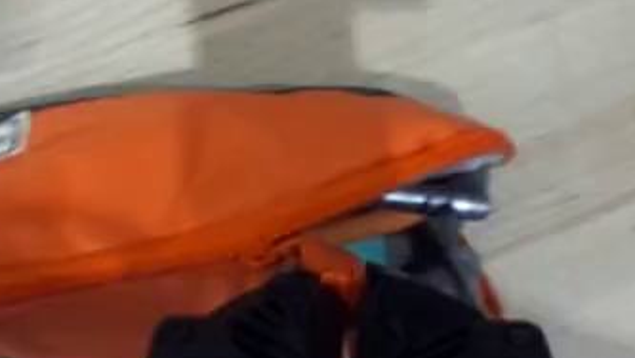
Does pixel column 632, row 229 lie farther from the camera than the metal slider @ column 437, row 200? Yep.
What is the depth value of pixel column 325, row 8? Around 272 millimeters.
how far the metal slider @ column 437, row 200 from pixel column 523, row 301 Around 103 millimeters.
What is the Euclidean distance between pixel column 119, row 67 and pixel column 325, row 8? Around 80 millimeters.
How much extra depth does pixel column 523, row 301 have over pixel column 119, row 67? Around 41 millimeters.
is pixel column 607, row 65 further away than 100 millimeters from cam Yep.
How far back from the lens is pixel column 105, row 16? Around 262 millimeters.
